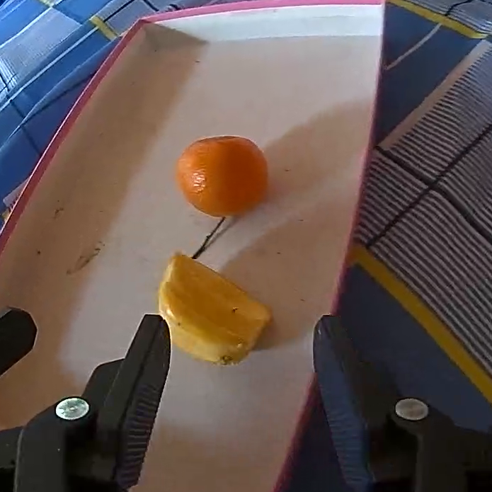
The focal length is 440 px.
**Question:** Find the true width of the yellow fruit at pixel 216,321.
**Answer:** approx. 0.043 m

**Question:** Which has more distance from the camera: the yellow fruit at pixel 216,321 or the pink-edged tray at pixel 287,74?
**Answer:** the pink-edged tray

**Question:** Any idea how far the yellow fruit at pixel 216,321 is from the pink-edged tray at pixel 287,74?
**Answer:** approx. 0.161 m

